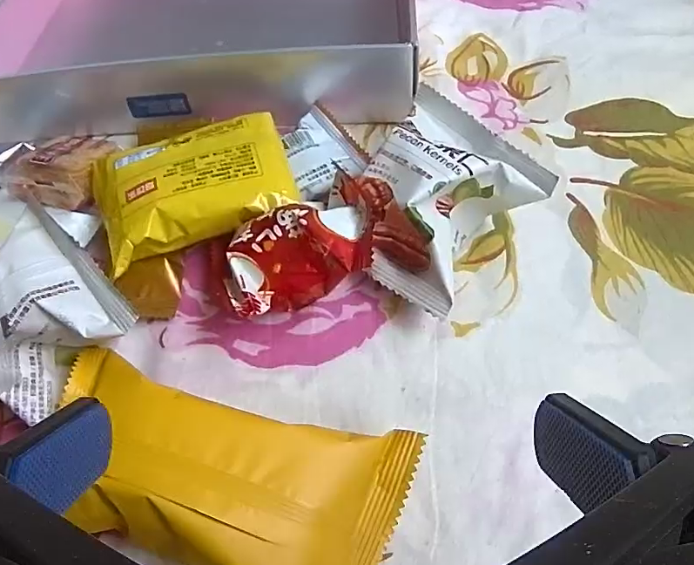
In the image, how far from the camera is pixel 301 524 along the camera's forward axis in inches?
6.88

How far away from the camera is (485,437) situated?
0.220 metres

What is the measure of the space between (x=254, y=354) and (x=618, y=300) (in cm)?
14.7

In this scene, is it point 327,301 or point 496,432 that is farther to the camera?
point 327,301

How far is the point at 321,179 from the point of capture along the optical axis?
10.63 inches

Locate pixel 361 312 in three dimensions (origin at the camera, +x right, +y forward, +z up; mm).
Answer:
(6, 251, -12)

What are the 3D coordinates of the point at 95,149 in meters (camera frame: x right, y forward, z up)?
(-0.117, 0.283, 0.061)

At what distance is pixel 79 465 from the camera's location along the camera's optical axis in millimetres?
108

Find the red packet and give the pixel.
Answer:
[292,253]

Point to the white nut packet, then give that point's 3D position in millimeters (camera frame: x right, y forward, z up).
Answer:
[457, 174], at (40, 232, 39)

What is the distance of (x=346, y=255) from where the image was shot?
0.220 metres

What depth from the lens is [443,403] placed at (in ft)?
0.750

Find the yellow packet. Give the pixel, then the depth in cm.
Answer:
(193, 184), 24.7 cm

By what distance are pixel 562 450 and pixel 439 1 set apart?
12.97 inches

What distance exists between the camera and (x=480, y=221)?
0.271 m

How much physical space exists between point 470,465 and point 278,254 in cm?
10.1

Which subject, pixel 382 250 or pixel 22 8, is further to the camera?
pixel 22 8

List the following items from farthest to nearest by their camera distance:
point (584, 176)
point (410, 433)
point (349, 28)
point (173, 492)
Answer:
point (349, 28)
point (584, 176)
point (410, 433)
point (173, 492)

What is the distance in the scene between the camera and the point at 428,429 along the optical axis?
223 millimetres

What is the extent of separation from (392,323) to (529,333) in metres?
0.053
